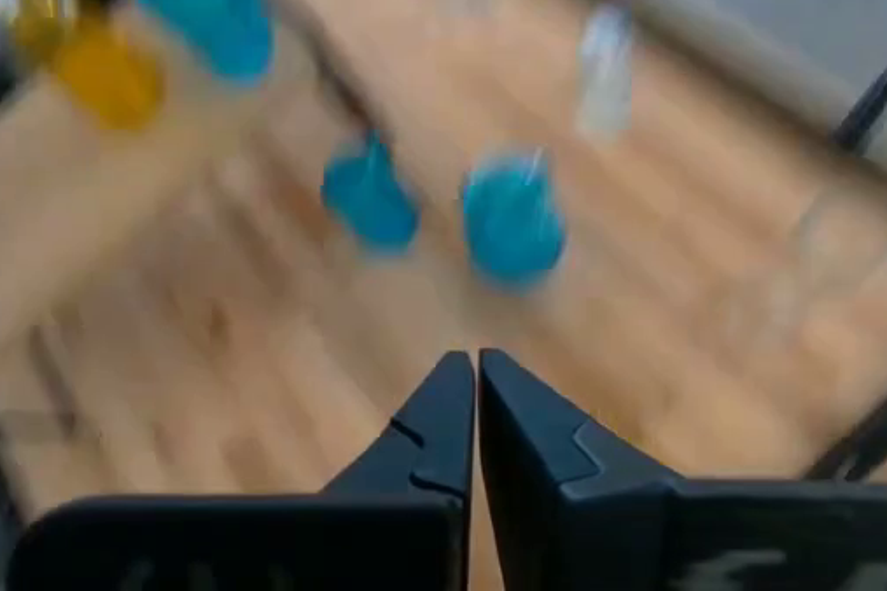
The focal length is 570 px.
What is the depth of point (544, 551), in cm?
6.4
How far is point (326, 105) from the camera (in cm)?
57.4
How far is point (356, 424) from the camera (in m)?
0.474
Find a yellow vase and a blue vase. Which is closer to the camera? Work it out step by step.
Yellow vase: pixel (63, 37), depth ≈ 36.5 cm
Blue vase: pixel (366, 198), depth ≈ 44.3 cm
Comparison: 36.5 < 44.3
Closer: yellow vase
